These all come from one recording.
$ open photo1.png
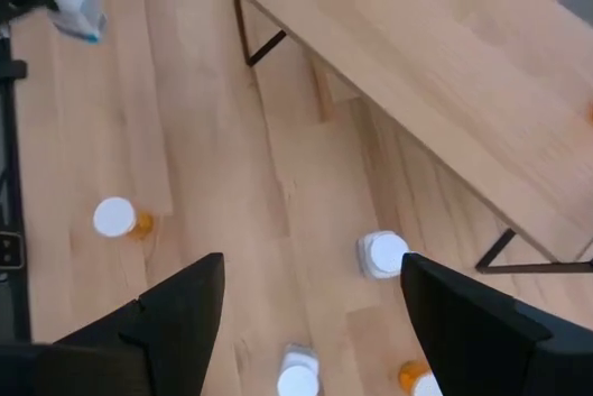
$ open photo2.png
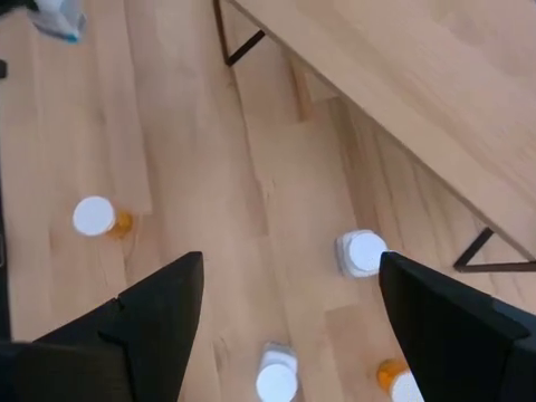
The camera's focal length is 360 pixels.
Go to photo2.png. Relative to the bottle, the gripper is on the right.
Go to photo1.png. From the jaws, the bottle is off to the left as seen in the photo.
